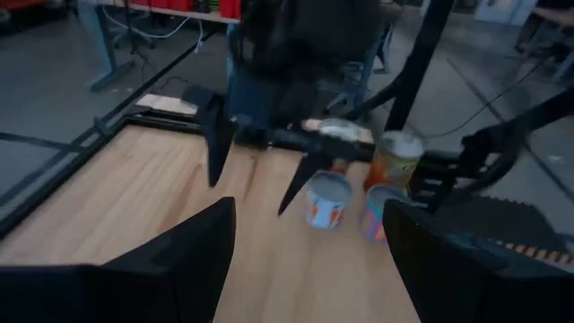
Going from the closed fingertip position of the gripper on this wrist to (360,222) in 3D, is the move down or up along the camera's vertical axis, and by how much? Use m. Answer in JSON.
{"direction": "down", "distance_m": 0.073}

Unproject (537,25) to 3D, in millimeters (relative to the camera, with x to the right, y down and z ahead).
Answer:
(3318, -1849, 3837)

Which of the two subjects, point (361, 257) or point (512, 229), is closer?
point (361, 257)

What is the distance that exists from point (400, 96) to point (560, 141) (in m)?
3.35

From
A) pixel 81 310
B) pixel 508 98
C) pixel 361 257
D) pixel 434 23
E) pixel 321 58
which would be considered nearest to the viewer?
pixel 81 310

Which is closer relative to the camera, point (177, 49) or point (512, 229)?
point (512, 229)

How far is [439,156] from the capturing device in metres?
0.80

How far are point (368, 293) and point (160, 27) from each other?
394.6cm

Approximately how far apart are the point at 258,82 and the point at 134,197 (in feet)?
1.71

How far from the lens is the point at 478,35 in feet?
15.88

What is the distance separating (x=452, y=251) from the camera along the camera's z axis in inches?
2.76

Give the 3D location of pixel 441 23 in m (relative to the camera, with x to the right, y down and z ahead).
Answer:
(0.298, -0.274, 0.562)

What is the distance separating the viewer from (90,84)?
2.84 meters

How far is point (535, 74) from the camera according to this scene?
4045 millimetres

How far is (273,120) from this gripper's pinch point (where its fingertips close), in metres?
0.14

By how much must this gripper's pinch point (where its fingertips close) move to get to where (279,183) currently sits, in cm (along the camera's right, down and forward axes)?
(-3.4, 2.9, 61.0)

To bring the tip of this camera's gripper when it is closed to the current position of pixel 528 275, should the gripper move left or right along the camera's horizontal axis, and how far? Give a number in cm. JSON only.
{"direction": "right", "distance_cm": 3.5}

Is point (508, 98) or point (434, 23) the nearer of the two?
point (434, 23)

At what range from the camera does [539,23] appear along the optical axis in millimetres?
3825

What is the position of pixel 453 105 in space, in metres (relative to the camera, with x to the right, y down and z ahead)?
(1.758, -0.628, 3.083)

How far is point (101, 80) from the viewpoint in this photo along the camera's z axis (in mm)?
2893

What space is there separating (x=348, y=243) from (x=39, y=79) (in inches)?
143.51

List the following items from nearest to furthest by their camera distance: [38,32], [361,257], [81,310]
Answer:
[81,310] < [361,257] < [38,32]

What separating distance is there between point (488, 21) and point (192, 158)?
532.5 cm

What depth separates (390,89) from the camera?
696mm

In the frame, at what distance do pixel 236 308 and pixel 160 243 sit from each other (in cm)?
46.2

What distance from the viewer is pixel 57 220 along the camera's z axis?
559mm
